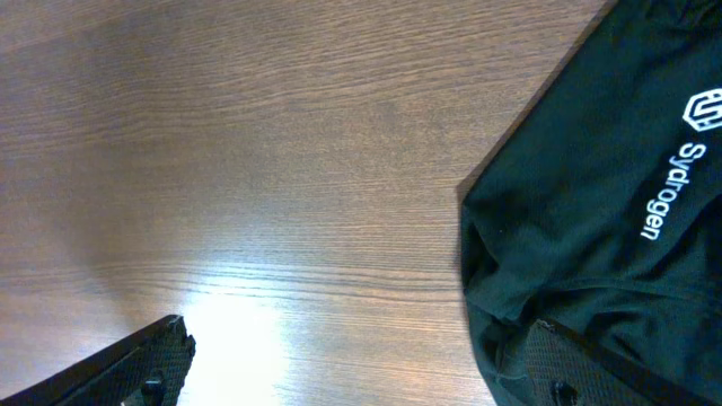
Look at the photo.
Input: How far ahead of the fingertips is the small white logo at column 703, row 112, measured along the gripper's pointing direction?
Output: Ignoring sideways offset, the small white logo at column 703, row 112 is ahead of the fingertips along the tool axis by 14.6cm.
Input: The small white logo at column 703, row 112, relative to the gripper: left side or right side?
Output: The small white logo at column 703, row 112 lies to the gripper's right.
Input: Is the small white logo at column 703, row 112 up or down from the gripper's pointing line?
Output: For pointing at the small white logo at column 703, row 112, the required vertical shift in the tool frame is up.
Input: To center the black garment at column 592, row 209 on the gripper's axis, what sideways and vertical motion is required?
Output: The alignment correction needed for the black garment at column 592, row 209 in the gripper frame is 15.7cm to the right and 3.5cm down.
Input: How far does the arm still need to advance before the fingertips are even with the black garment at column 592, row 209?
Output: Along the tool axis, the black garment at column 592, row 209 sits beyond the tool tip by 15.0cm.
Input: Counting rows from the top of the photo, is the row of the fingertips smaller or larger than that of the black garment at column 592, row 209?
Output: The row number is larger for the fingertips.
